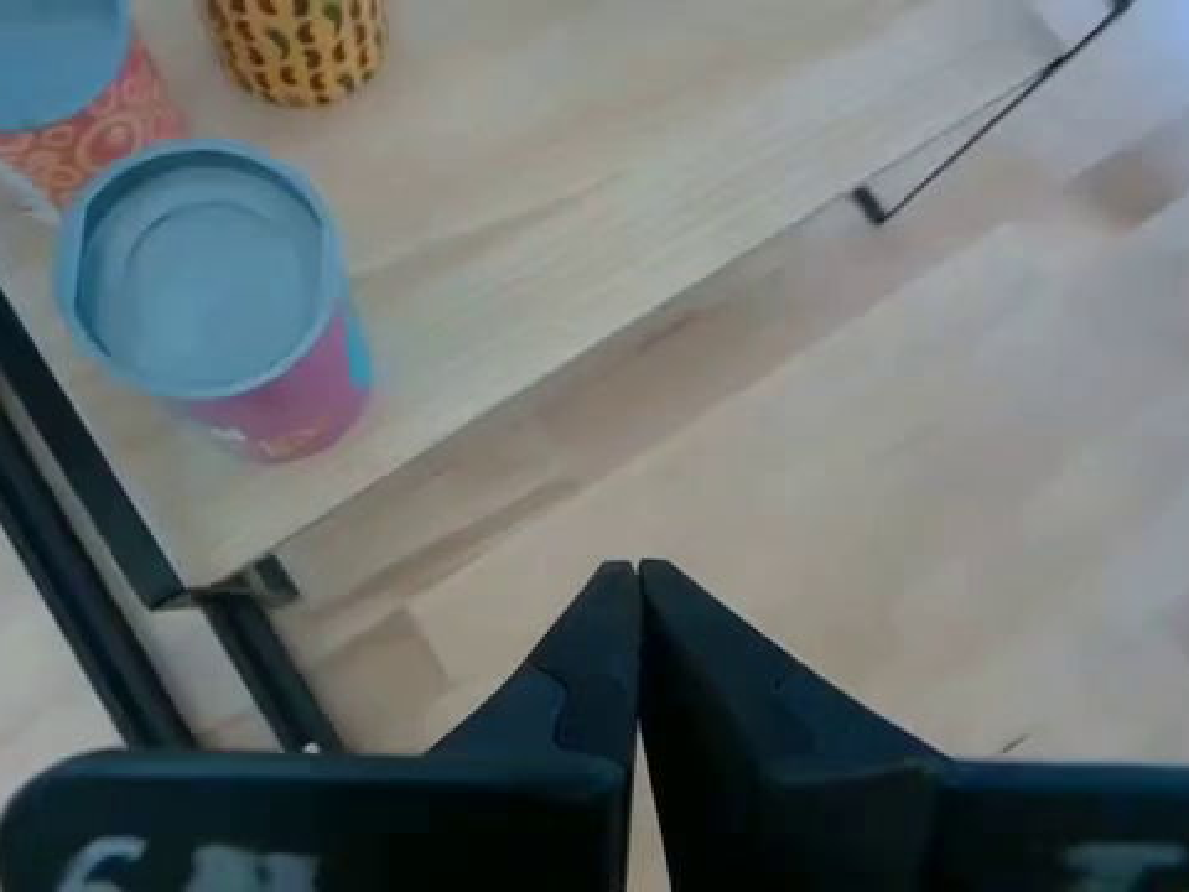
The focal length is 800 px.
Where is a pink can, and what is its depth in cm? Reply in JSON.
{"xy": [204, 281], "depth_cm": 18.4}
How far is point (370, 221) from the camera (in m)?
0.281
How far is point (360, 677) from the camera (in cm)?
39.0
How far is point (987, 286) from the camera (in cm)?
48.1
